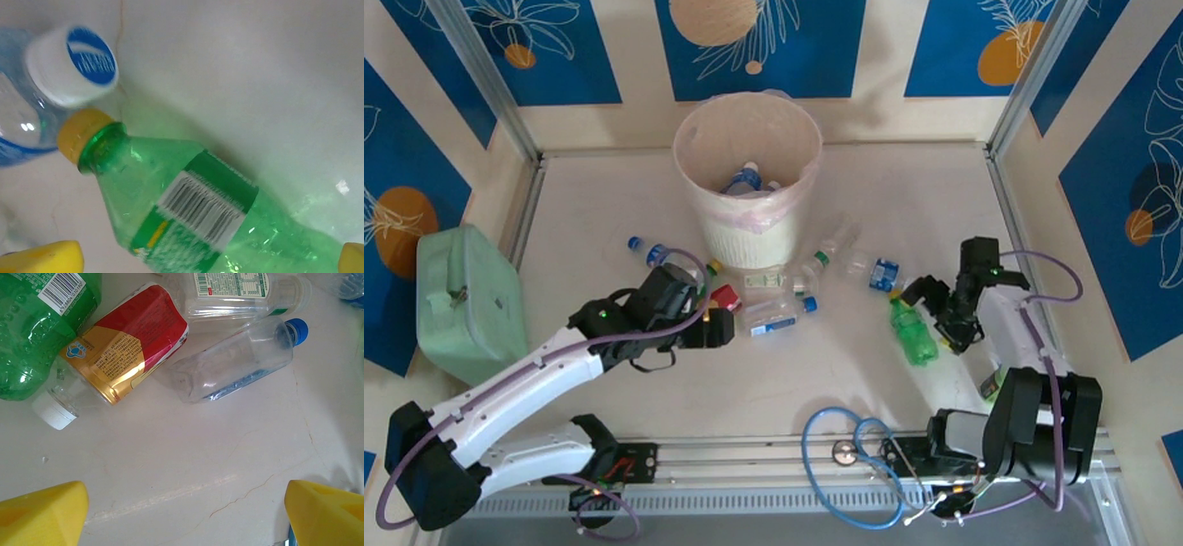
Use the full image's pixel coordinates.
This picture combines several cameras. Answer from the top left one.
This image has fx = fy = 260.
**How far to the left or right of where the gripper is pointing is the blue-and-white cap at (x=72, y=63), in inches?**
2in to the left

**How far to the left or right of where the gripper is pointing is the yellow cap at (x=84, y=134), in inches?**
2in to the left

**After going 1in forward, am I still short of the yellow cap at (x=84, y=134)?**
Yes

